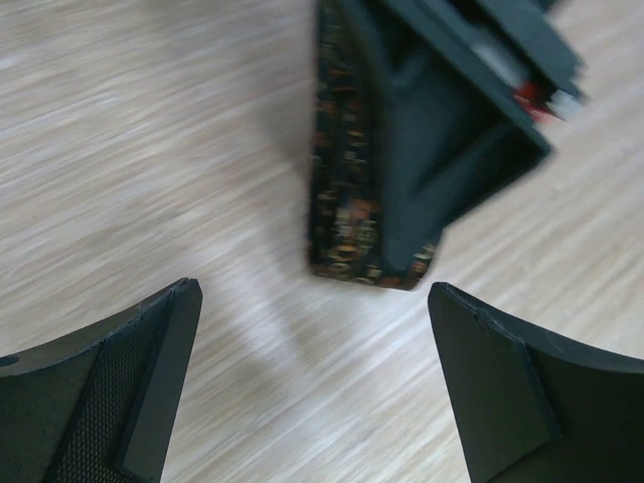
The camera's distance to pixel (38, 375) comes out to 65 mm.
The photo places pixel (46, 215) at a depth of 187 mm.
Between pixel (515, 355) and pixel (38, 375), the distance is 92 mm.
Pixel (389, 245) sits 171 mm from the camera.
